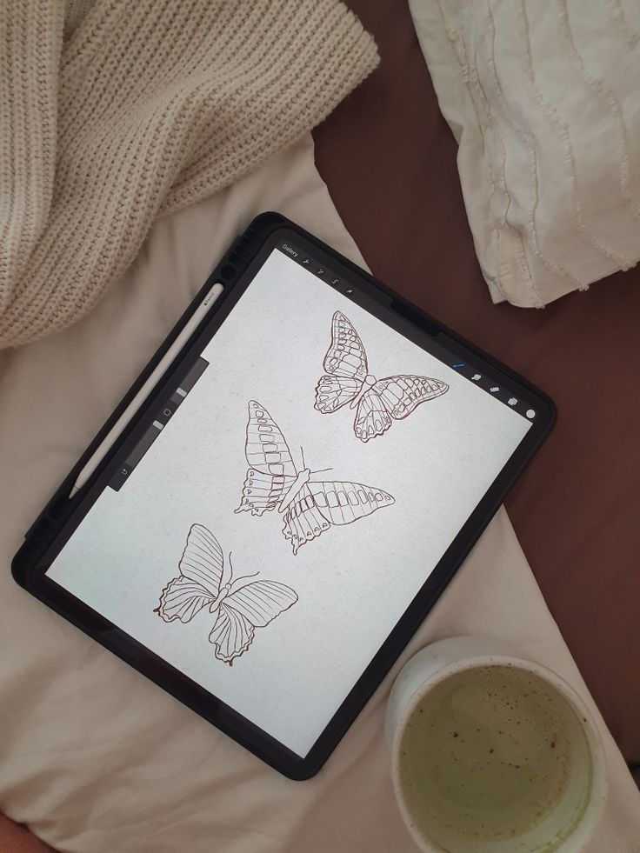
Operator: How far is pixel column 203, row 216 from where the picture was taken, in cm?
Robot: roughly 59.7cm
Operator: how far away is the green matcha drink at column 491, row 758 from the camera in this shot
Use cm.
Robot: roughly 53.9cm
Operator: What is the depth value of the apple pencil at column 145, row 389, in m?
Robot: roughly 0.574m
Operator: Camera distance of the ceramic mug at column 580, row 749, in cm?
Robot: roughly 52.1cm
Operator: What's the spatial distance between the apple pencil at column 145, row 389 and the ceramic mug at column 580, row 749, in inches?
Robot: roughly 12.5in
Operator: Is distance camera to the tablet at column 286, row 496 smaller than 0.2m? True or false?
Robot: false
